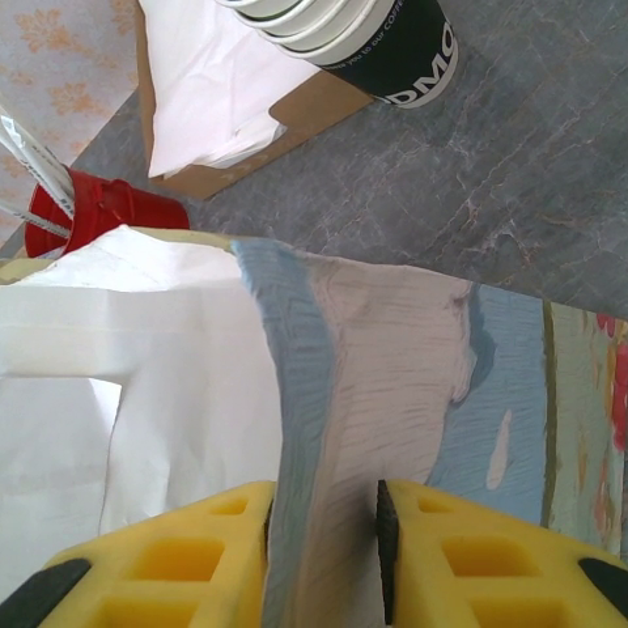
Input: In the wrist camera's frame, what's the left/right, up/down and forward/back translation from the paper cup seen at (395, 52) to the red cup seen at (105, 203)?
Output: 23.0 cm to the left, 5.7 cm down, 14.2 cm forward
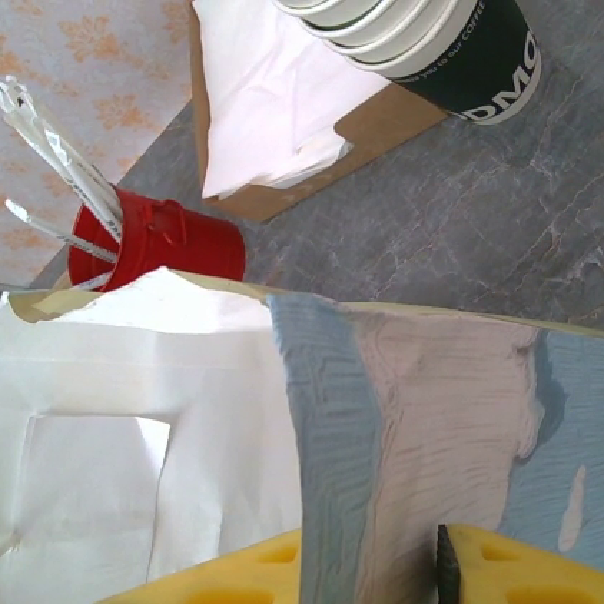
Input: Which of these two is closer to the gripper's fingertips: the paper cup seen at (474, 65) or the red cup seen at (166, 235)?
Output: The paper cup
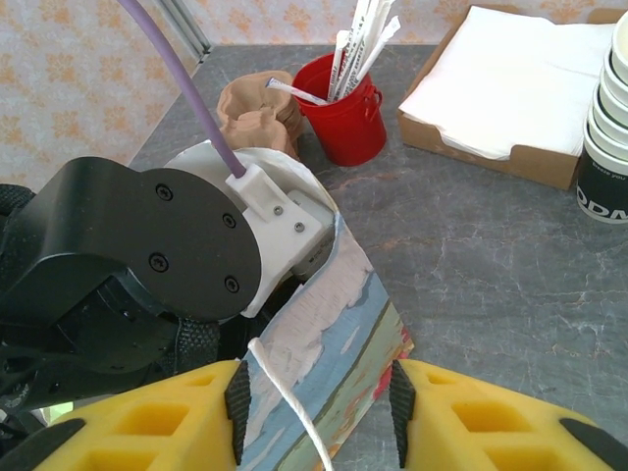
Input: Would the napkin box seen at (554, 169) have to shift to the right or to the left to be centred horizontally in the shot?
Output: Left
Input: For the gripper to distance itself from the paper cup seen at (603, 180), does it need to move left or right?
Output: Left
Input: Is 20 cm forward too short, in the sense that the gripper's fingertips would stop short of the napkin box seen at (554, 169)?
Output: Yep
